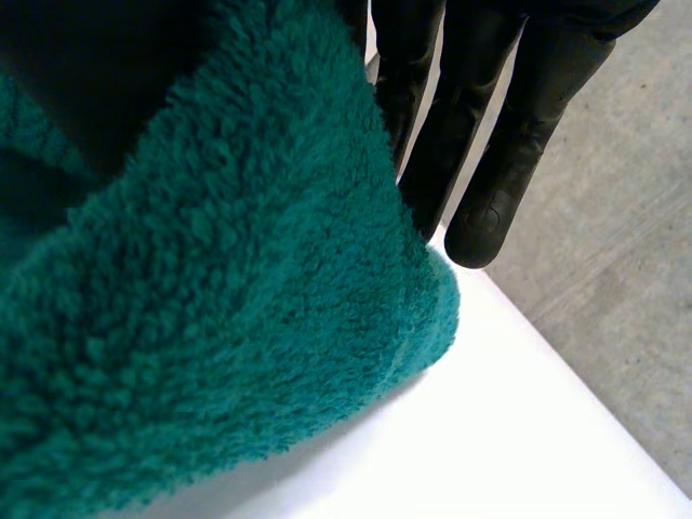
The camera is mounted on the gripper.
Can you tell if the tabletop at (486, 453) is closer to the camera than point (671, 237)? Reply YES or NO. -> YES
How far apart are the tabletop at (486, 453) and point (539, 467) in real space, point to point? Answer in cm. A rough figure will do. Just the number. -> 5
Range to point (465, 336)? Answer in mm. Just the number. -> 319
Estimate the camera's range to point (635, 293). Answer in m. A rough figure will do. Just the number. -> 0.52
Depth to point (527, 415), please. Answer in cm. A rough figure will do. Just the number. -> 28
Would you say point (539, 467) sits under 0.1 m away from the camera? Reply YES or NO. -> NO
